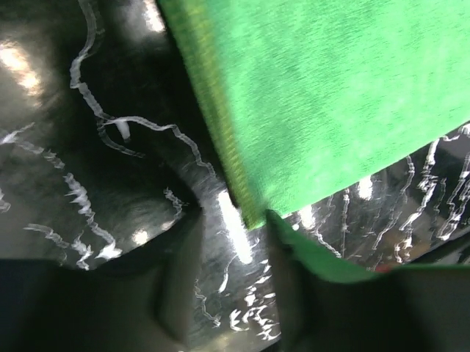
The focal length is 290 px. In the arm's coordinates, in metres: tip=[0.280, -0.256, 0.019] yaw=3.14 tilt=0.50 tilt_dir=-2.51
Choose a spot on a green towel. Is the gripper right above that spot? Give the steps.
Green towel: at (319, 92)
Spot straight below the gripper: (225, 205)
Error right in the image ≈ 0.036 m
Error up in the image ≈ 0.063 m
Image right, in the arm's axes = (cos(yaw), sin(yaw)) = (cos(3.14), sin(3.14)) = (-1.000, 0.002)
Image up, in the arm's axes = (-sin(yaw), cos(yaw)) = (-0.002, -1.000)
Move = error right * image right + error up * image up = 0.036 * (-1.000, 0.002) + 0.063 * (-0.002, -1.000) = (-0.036, -0.063) m
Target = tip + move = (0.280, -0.256) + (-0.036, -0.063) = (0.244, -0.319) m
Distance to move = sqrt((-0.036)^2 + (-0.063)^2) = 0.073 m
Lined up (within 0.02 m)? 0.073 >= 0.02, so no
